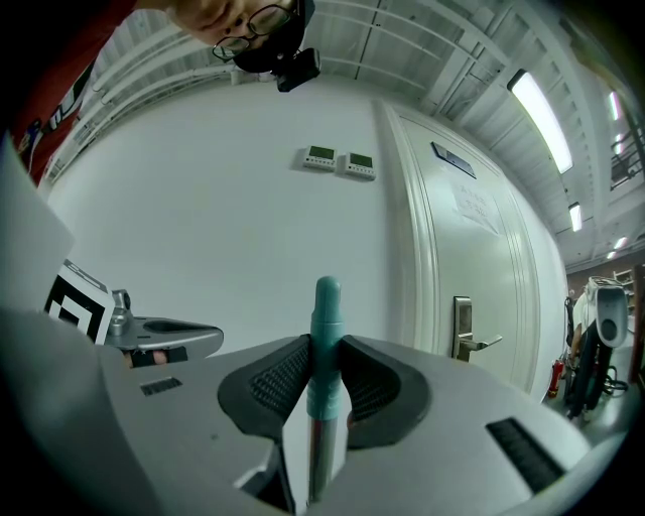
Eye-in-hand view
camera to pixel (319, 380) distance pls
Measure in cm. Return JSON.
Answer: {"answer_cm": 9.5}
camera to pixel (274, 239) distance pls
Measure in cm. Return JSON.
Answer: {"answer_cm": 30.9}
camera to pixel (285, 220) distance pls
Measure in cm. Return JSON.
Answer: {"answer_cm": 32.6}
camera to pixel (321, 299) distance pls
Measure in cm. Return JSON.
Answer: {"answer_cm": 9.8}
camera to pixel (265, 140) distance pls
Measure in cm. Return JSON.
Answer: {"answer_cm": 40.0}
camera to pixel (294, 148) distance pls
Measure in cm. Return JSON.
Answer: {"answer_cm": 40.5}
